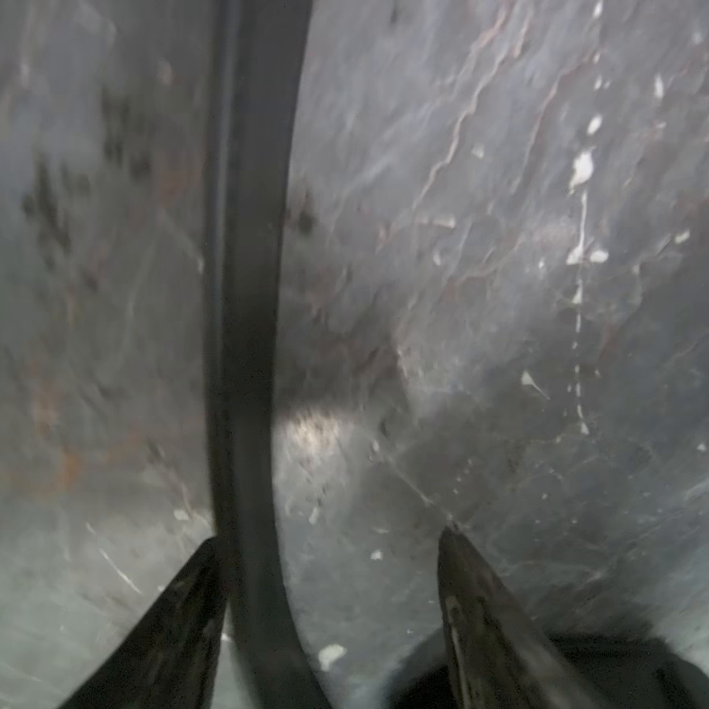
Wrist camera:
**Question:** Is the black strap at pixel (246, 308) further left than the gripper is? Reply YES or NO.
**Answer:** YES

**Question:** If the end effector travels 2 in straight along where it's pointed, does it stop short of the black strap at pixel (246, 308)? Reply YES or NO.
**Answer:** NO

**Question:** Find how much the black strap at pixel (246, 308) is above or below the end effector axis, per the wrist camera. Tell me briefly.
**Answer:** Roughly 2.2 in up.

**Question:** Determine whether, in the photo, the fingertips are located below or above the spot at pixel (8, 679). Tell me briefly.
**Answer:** The fingertips appear above the spot at pixel (8, 679) in the photo.

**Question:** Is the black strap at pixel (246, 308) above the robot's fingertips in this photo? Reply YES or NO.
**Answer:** YES.

